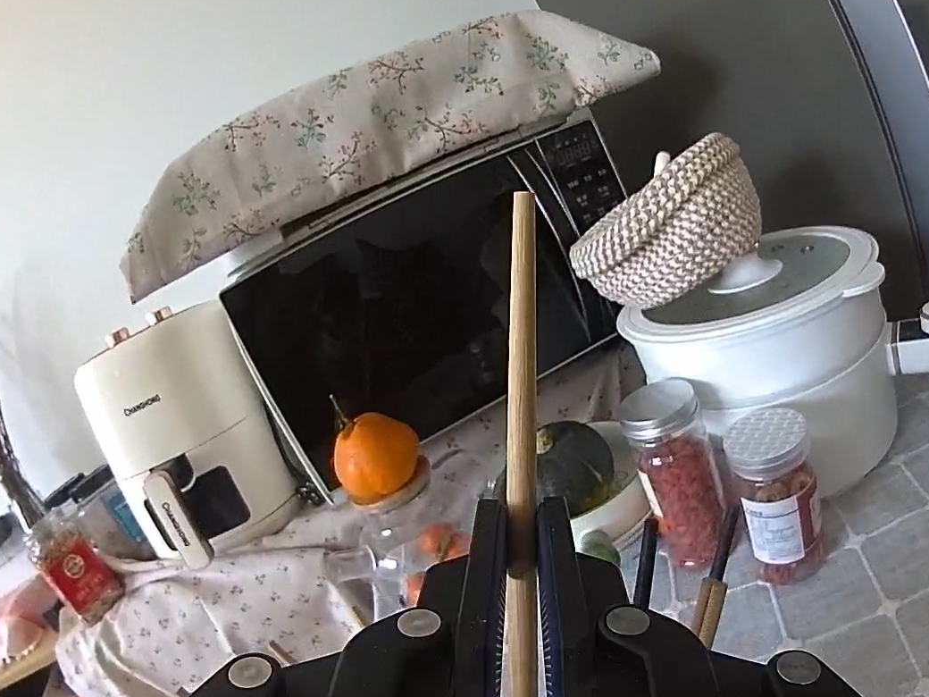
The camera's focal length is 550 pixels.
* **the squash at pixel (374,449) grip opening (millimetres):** 75
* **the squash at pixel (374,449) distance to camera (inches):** 18
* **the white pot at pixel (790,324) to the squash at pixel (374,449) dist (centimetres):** 34
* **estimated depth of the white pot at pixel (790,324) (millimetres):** 334
